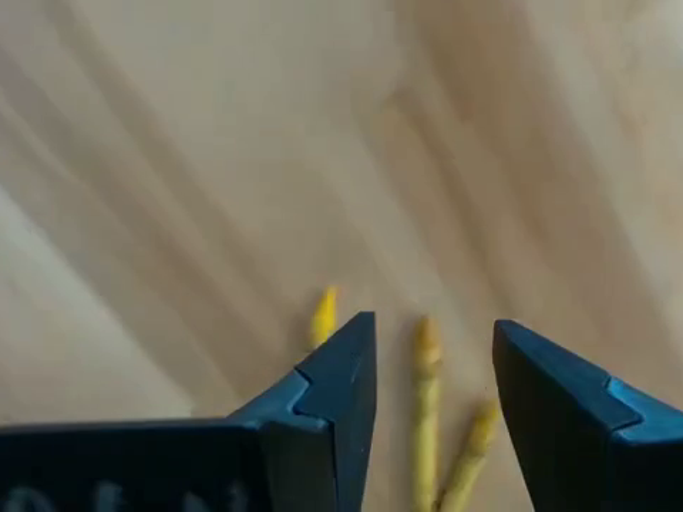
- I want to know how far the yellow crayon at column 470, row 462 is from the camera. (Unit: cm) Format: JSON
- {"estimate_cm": 17.7}
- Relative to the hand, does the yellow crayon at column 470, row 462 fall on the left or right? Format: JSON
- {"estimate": "right"}
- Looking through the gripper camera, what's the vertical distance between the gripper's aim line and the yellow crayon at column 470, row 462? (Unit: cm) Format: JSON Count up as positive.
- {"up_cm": -8.1}
